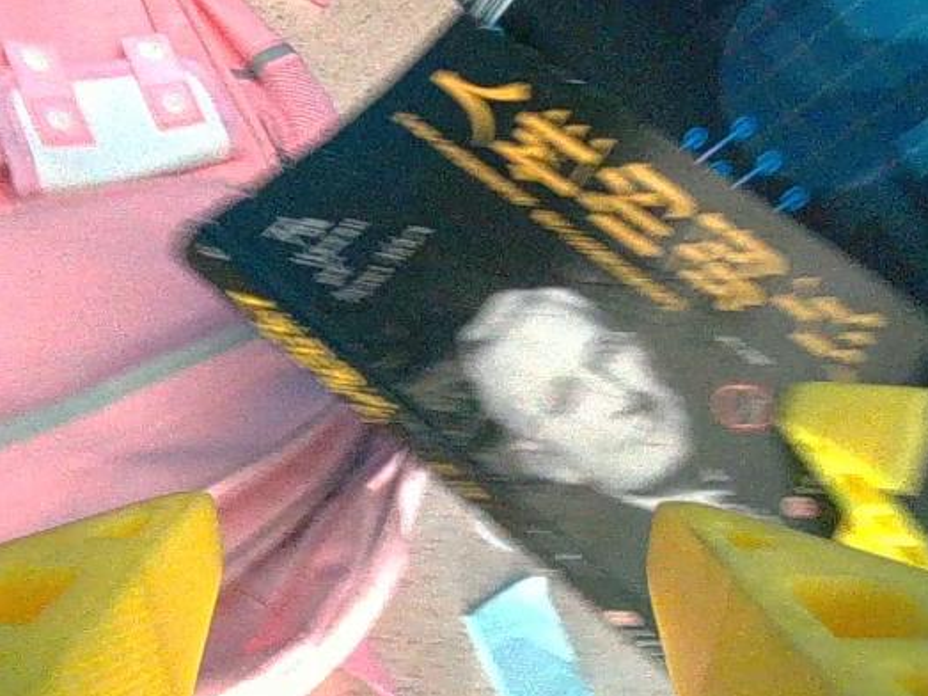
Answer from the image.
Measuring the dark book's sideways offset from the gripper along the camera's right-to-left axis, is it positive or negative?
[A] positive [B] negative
[B]
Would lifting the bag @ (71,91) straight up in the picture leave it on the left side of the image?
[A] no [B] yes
[B]
